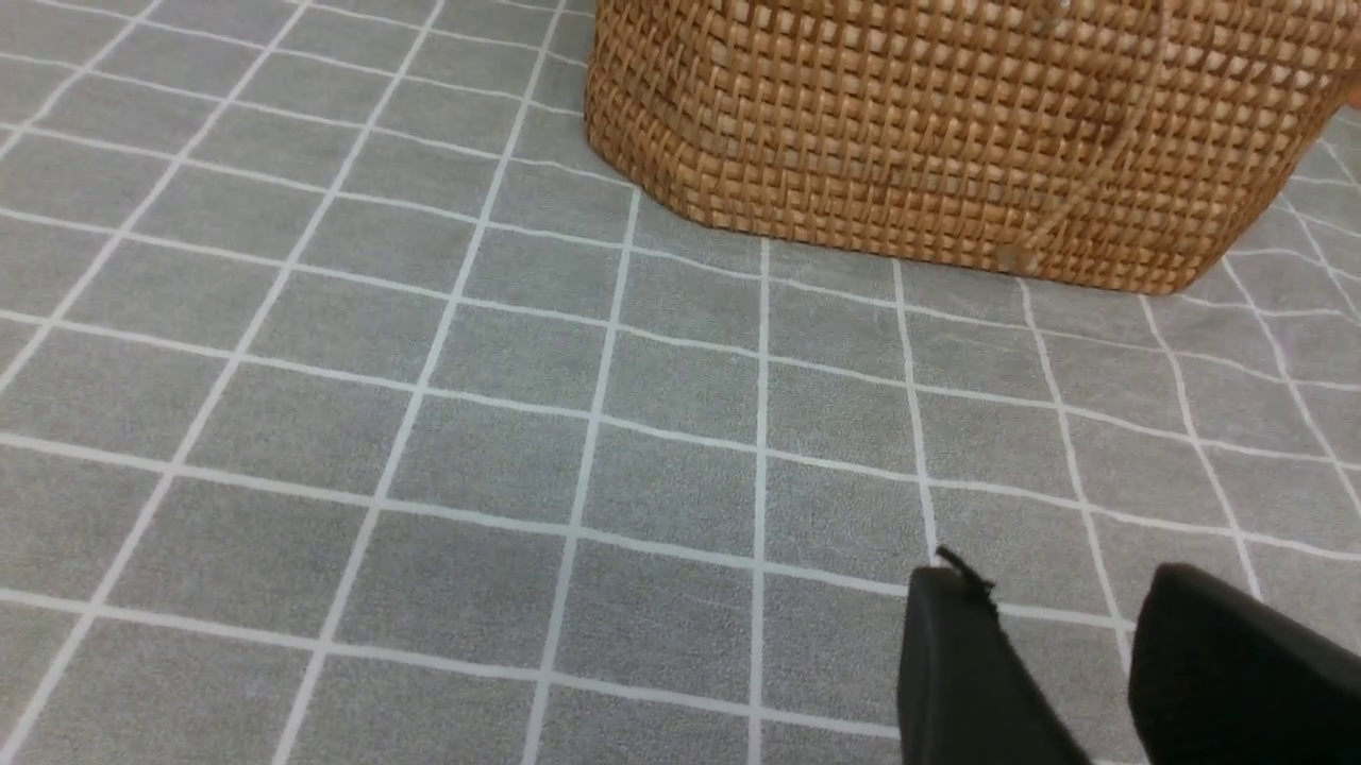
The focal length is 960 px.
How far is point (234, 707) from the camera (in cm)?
19.2
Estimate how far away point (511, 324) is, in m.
0.283
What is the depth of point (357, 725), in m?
0.194
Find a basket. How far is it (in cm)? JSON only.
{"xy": [957, 139], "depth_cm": 31.1}
